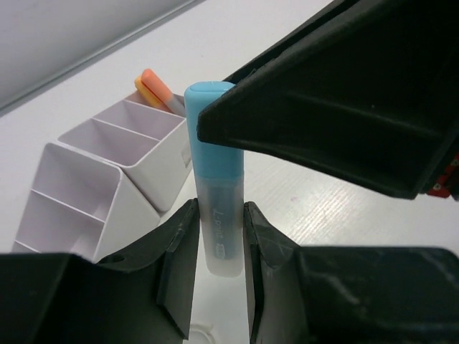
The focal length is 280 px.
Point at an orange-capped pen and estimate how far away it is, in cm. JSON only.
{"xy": [150, 79], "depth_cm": 34.7}
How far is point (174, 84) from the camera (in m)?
0.480
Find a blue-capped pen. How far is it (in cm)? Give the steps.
Location: (217, 164)
Opposite edges: (195, 182), (243, 175)
Size in the image = sqrt((243 - 195)**2 + (182 - 175)**2) = 49 px
True size ~ 2.3 cm
Depth = focal length * true size / size in the image = 280 * 2.3 / 49 = 13.1 cm
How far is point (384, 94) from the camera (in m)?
0.087
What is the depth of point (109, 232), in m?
0.261
